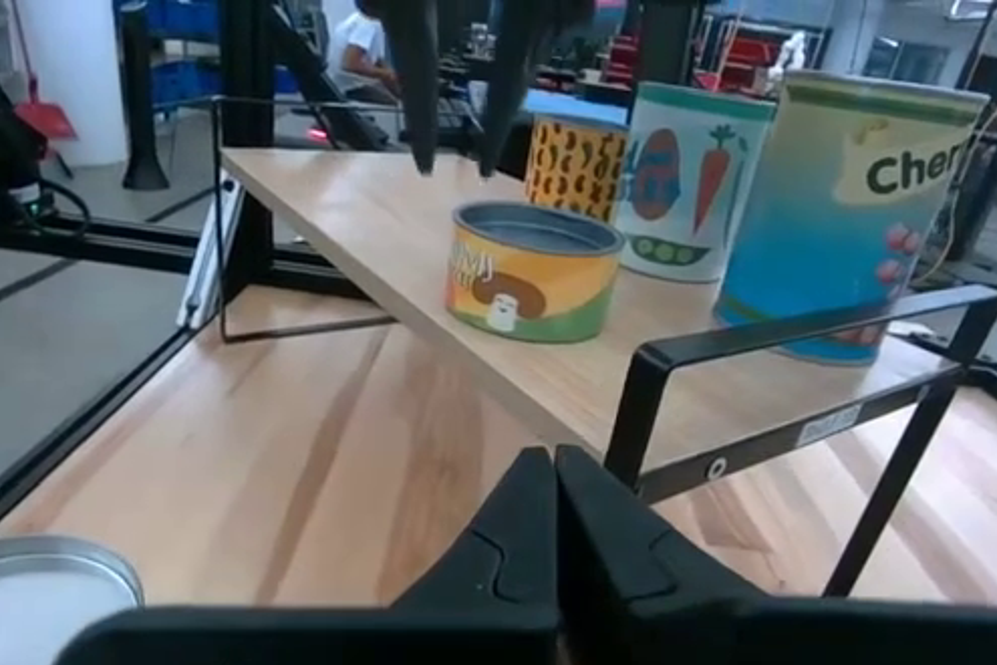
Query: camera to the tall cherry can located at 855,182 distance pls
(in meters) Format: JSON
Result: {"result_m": 0.223}
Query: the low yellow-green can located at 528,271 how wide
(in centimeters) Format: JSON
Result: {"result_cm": 5.9}
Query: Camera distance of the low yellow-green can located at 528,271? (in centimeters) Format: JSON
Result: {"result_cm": 22.0}
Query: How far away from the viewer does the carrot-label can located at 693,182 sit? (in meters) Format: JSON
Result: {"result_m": 0.300}
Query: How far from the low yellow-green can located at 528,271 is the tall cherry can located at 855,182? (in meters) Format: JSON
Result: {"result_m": 0.118}
